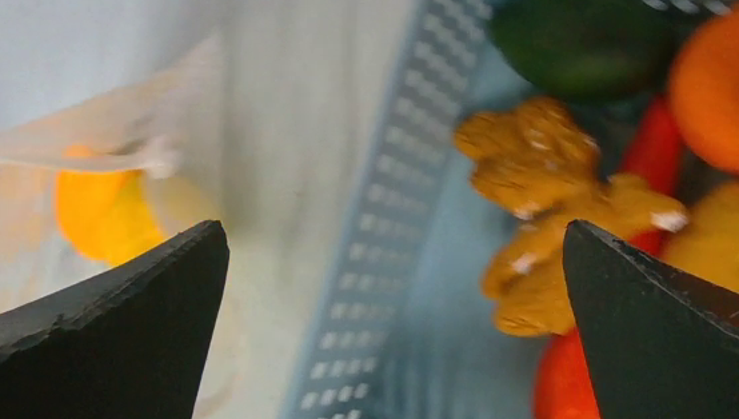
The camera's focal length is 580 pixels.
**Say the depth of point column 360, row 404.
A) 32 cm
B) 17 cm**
A

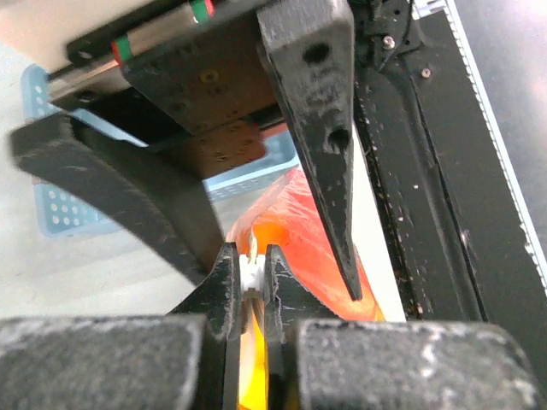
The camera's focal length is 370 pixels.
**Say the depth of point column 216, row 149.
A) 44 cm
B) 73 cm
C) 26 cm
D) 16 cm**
D

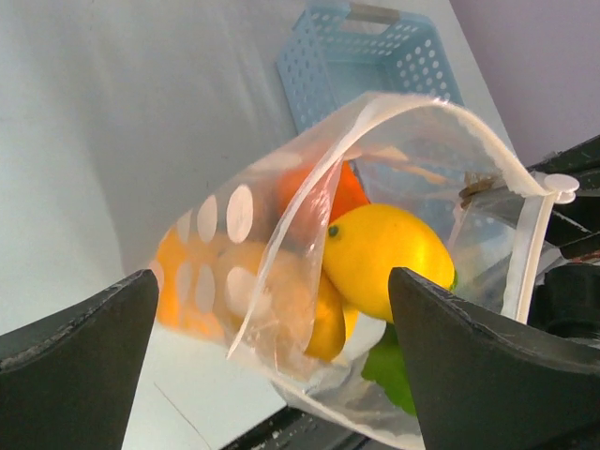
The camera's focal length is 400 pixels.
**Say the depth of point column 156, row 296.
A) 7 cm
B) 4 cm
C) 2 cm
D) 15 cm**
D

